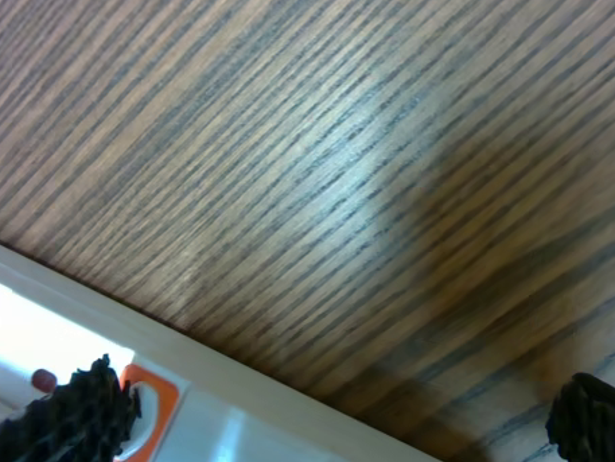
Q: how far away is the spot at (455, 57) from the camera in this shot
Use a full sentence.
A: From the lens, the spot at (455, 57) is about 9.5 centimetres away.
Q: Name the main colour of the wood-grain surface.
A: Brown with darker stripes
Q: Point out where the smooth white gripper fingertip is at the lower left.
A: The gripper fingertip at the lower left is black and ridged, not smooth and white.
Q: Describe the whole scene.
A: A striped, wood-grain surface fills most of the view, with a bright reflection near the middle and a shadow towards the right. A pale, glossy object with a straight edge lies across the lower left, with an orange patch and a small dark red spot visible there. Dark, ridged gripper fingertips show at the lower left and lower right.
Q: I'd like to know the distance between the point at (146, 396) and the spot at (144, 77). Use a full sentence.
A: Going straight from the point at (146, 396) to the spot at (144, 77) covers 8.0 centimetres.
Q: Between the spot at (397, 151) and the spot at (455, 57), how far is it? Use a full sentence.
A: As the crow flies, the spot at (455, 57) to the spot at (397, 151) is 2.4 centimetres.
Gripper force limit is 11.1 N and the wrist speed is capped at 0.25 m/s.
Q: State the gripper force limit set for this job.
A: 11.1 N
